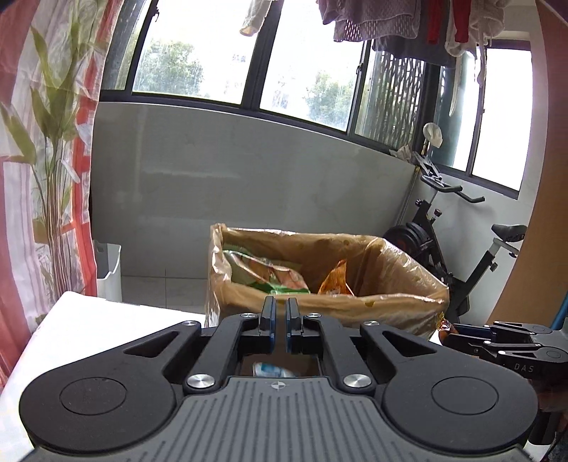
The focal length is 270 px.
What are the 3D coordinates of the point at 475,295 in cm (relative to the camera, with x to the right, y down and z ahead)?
(124.3, 34.0, 132.8)

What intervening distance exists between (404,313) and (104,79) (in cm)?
168.7

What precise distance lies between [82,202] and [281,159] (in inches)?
44.19

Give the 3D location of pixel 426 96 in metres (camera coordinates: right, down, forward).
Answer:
(1.299, -1.272, 1.827)

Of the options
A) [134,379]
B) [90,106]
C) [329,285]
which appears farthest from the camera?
[90,106]

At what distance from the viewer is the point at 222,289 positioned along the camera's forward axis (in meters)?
0.219

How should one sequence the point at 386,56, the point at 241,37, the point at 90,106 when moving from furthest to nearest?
the point at 386,56
the point at 241,37
the point at 90,106

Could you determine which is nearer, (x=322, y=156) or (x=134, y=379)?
(x=134, y=379)

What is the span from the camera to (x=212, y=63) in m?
1.245

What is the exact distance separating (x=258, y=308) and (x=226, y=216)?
1324mm

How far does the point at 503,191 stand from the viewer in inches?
50.47

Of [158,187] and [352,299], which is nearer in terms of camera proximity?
[352,299]

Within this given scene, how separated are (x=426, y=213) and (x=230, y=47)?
5.230ft

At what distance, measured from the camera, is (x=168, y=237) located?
1.418 m

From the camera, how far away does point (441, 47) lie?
934 mm

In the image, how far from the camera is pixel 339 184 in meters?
1.694

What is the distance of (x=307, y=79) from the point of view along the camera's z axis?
148.3cm

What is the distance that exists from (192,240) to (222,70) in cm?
101.0

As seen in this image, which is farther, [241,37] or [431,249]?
[431,249]

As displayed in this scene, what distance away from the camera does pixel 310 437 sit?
44 mm

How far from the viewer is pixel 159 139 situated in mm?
1194

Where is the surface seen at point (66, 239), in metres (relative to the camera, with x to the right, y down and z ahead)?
(-0.511, -0.005, 0.490)

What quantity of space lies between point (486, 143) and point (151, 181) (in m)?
2.253
